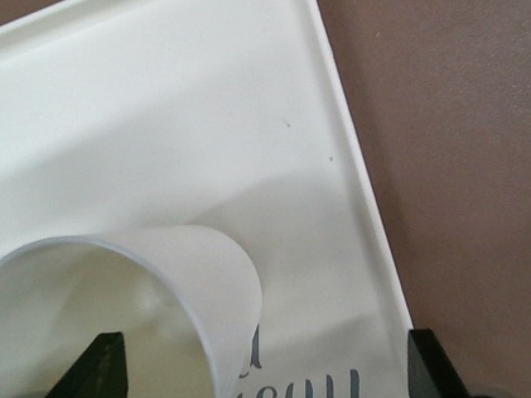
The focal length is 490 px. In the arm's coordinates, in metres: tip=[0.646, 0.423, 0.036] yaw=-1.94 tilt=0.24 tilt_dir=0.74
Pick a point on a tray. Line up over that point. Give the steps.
Tray: at (173, 95)
Going straight down, the gripper lands at: (266, 339)
Offset right in the picture ≈ -0.048 m
Offset up in the picture ≈ 0.088 m
Picture right, in the arm's axes = (cos(yaw), sin(yaw)) = (cos(-1.94), sin(-1.94)) = (-0.361, -0.933)
Picture up, in the arm's axes = (-sin(yaw), cos(yaw)) = (0.933, -0.361)
Move = offset right × picture right + offset up × picture up = -0.048 × (-0.361, -0.933) + 0.088 × (0.933, -0.361) = (0.099, 0.013) m
New position = tip + move = (0.646, 0.423) + (0.099, 0.013) = (0.745, 0.436) m
Distance to move = √(0.099² + 0.013²) = 0.100 m
Lined up before the move (within 0.02 m)? 0.100 ≥ 0.02, so no
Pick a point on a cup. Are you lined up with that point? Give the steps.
Cup: at (178, 288)
Going straight down, the gripper lands at: (266, 339)
Offset right in the picture ≈ -0.012 m
Offset up in the picture ≈ 0.028 m
Picture right, in the arm's axes = (cos(yaw), sin(yaw)) = (cos(-1.94), sin(-1.94)) = (-0.361, -0.933)
Picture up, in the arm's axes = (-sin(yaw), cos(yaw)) = (0.933, -0.361)
Move = offset right × picture right + offset up × picture up = -0.012 × (-0.361, -0.933) + 0.028 × (0.933, -0.361) = (0.030, 0.001) m
New position = tip + move = (0.646, 0.423) + (0.030, 0.001) = (0.676, 0.424) m
Distance to move = √(0.030² + 0.001²) = 0.030 m
Lined up (within 0.02 m)? 0.030 ≥ 0.02, so no
